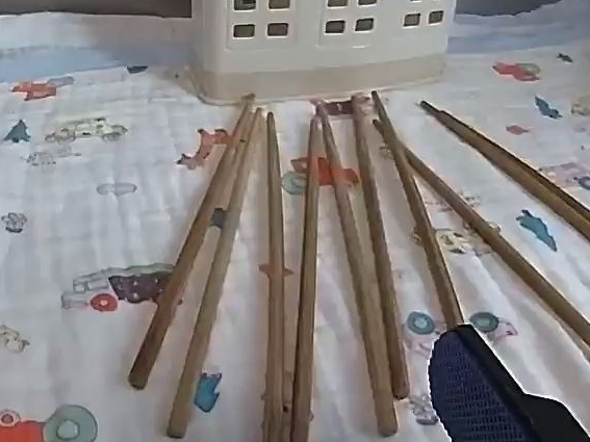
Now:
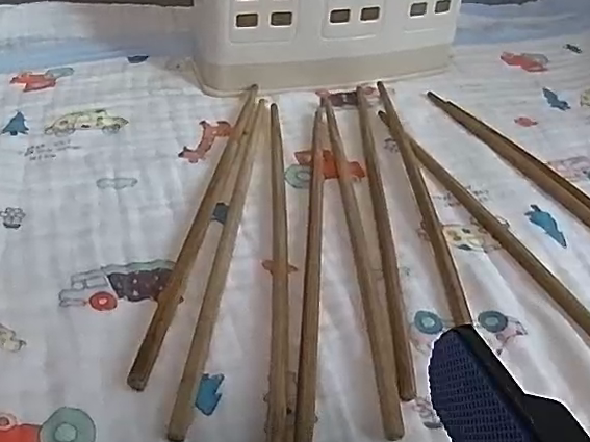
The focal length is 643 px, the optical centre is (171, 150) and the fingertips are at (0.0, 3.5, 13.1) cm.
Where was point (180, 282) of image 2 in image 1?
[179, 284]
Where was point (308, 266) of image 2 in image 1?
[304, 270]
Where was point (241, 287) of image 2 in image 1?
[239, 289]
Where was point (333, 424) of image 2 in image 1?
[329, 422]
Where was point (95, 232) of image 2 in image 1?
[96, 236]
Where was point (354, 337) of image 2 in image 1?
[349, 338]
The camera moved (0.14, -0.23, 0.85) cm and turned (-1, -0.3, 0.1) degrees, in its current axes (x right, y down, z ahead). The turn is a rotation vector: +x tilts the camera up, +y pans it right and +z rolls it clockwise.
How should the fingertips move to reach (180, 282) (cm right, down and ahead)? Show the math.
In image 1: (179, 284)
Lens distortion: too large to triangulate
Depth ~ 28.0 cm
Right of the camera = (x - centre x) * depth / focal length = (180 - 171) * 28.0 / 643 = 0.4 cm
Down from the camera = (y - centre y) * depth / focal length = (282 - 150) * 28.0 / 643 = 5.7 cm
Offset = (right, down, depth) - fingertips = (0.4, 5.7, 28.0) - (0.0, 3.5, 13.1) = (0.4, 2.2, 14.9) cm
Between the fingers? no
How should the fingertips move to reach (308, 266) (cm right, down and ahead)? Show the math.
In image 1: (304, 270)
Lens distortion: small
Without the rotation = (304, 270) rotated by (1, 0.3, -0.1) degrees = (307, 258)
Shift in y = 258 - 266 = -8 px, too small to triangulate
Depth ~ 28.4 cm
Right of the camera ~ 6.2 cm
Down from the camera ~ 5.3 cm
Offset = (right, down, depth) - fingertips = (6.2, 5.3, 28.4) - (0.0, 3.5, 13.1) = (6.2, 1.8, 15.3) cm
Between the fingers? no
